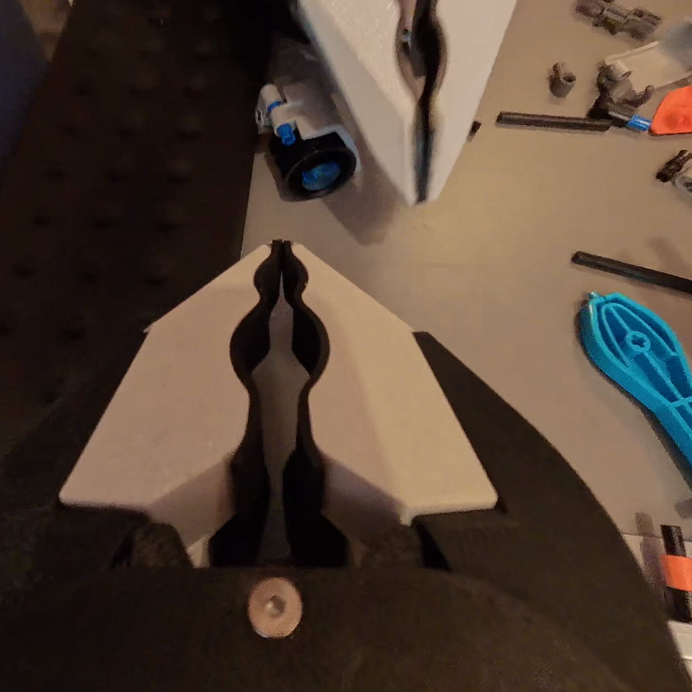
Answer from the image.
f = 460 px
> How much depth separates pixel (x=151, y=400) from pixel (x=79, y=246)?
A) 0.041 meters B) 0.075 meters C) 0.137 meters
B
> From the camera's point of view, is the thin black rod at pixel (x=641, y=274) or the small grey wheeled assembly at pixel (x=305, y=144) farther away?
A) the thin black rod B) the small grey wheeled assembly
A
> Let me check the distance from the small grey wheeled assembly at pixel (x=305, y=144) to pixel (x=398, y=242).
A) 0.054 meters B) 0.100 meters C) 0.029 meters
A
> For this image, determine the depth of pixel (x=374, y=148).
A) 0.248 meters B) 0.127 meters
B
